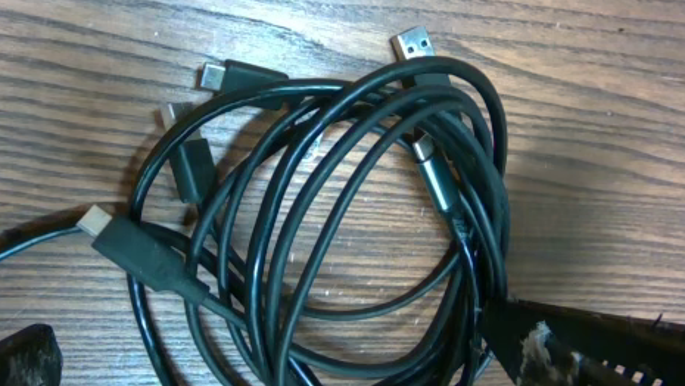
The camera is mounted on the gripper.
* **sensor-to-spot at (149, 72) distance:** 0.14 m
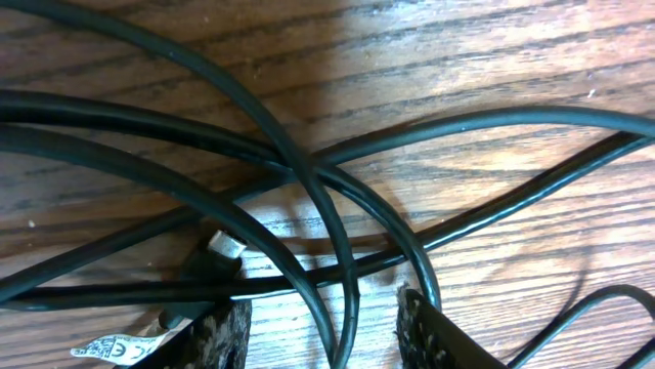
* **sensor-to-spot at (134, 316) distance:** 0.09 m
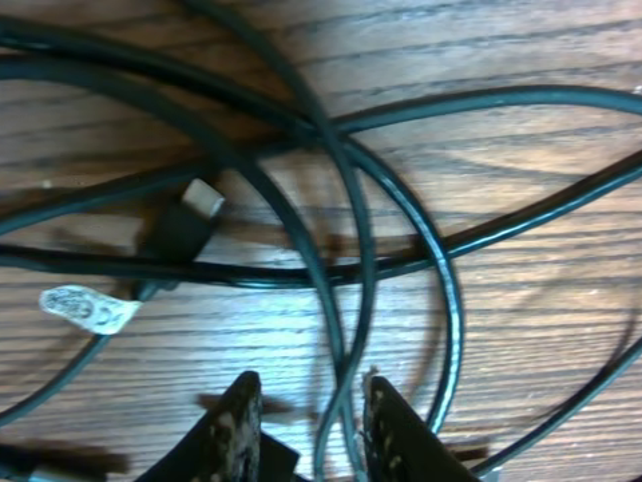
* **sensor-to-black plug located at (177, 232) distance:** 0.10 m
